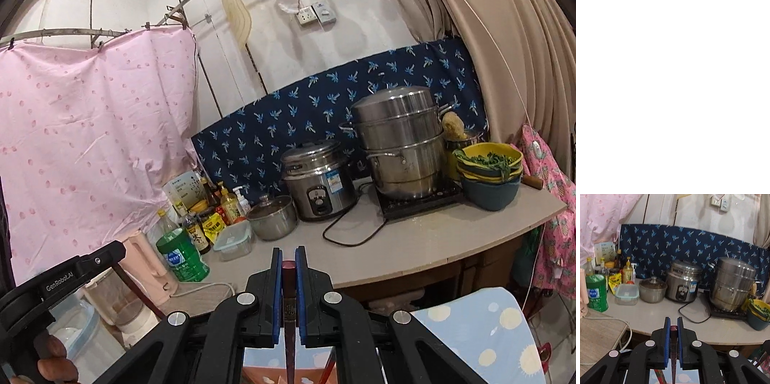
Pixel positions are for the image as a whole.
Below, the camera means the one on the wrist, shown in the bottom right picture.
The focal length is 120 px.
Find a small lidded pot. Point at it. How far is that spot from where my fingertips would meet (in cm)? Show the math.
Where the fingertips would meet: pixel (673, 320), depth ≈ 13.1 cm
Small lidded pot: pixel (653, 289), depth ≈ 72.0 cm
Ahead = object depth - fingertip depth = 72.0 - 13.1 = 58.9 cm
Right of the fingertips ≈ -12.4 cm
Down from the fingertips ≈ -3.1 cm
Straight-line distance = √(ahead² + right² + down²) = √(58.9² + (-12.4)² + (-3.1)²) = 60.3 cm
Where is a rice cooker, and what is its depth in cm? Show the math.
Location: (683, 281)
Edges: (666, 278), (698, 285)
Span in pixels = √((698 - 666)² + (285 - 278)²) = 33 px
Physical span ≈ 22.3 cm
Depth = focal length · physical span / span in pixels = 120 · 22.3 / 33 = 81.1 cm
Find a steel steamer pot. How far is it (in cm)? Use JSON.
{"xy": [733, 283], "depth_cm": 63.8}
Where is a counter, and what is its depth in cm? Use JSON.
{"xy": [658, 316], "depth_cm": 64.5}
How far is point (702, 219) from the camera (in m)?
0.92
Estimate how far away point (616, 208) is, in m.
0.65
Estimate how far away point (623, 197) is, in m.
0.65
